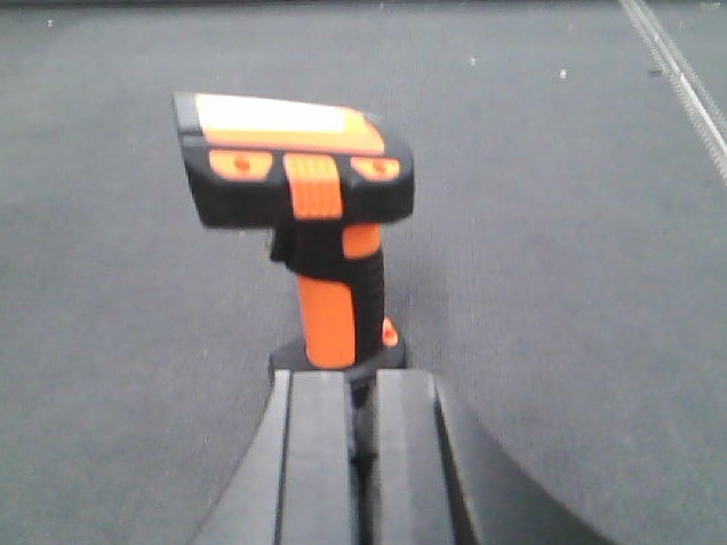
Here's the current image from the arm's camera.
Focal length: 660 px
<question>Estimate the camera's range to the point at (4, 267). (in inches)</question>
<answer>19.1</answer>
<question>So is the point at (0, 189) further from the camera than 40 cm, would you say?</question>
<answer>yes</answer>
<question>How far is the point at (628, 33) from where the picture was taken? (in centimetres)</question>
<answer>72.4</answer>
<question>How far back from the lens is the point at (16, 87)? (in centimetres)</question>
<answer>71.6</answer>
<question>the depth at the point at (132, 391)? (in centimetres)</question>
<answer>39.0</answer>
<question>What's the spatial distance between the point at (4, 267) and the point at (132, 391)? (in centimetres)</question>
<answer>17.5</answer>
